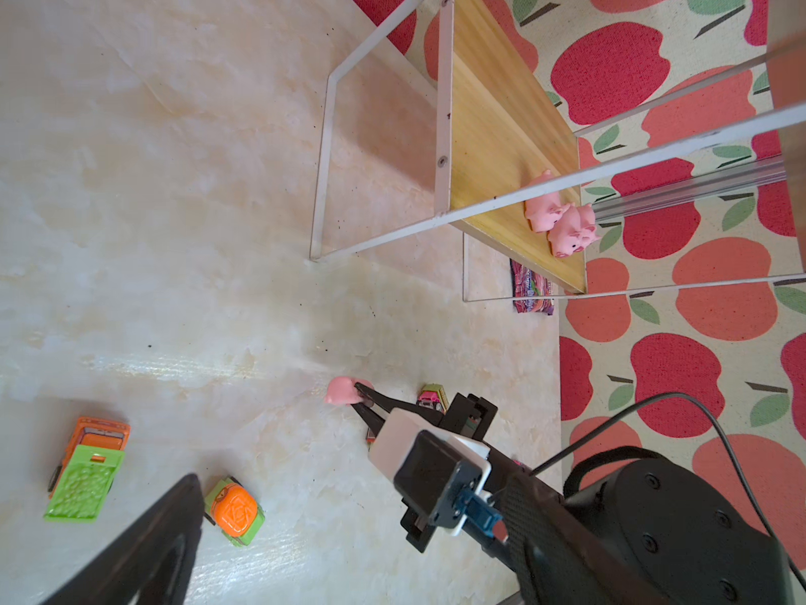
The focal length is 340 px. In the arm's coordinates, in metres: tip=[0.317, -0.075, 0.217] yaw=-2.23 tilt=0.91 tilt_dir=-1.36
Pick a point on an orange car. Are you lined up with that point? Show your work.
Orange car: pixel (103, 433)
Where the gripper would land if lowered vertically: (171, 411)
Offset right in the picture ≈ -0.042 m
Offset up in the picture ≈ -0.006 m
Picture right, in the arm's axes = (cos(yaw), sin(yaw)) = (cos(-2.23), sin(-2.23)) = (-0.612, -0.790)
Picture up, in the arm's axes = (-sin(yaw), cos(yaw)) = (0.790, -0.612)
Move = offset right × picture right + offset up × picture up = -0.042 × (-0.612, -0.790) + (-0.006) × (0.790, -0.612) = (0.021, 0.037) m
Goal = tip + move = (0.317, -0.075) + (0.021, 0.037) = (0.338, -0.038) m
Length of the move = √(0.021² + 0.037²) = 0.043 m
Lined up (within 0.02 m)? 0.043 ≥ 0.02, so no
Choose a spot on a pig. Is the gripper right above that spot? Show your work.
Pig: pixel (542, 208)
Where the gripper would land if lowered vertically: (171, 411)
Offset right in the picture ≈ 0.244 m
Offset up in the picture ≈ 0.157 m
Picture right, in the arm's axes = (cos(yaw), sin(yaw)) = (cos(-2.23), sin(-2.23)) = (-0.612, -0.790)
Picture up, in the arm's axes = (-sin(yaw), cos(yaw)) = (0.790, -0.612)
Move = offset right × picture right + offset up × picture up = 0.244 × (-0.612, -0.790) + 0.157 × (0.790, -0.612) = (-0.025, -0.289) m
Goal = tip + move = (0.317, -0.075) + (-0.025, -0.289) = (0.292, -0.364) m
Length of the move = √((-0.025)² + (-0.289)²) = 0.290 m
Lined up (within 0.02 m)? 0.290 ≥ 0.02, so no
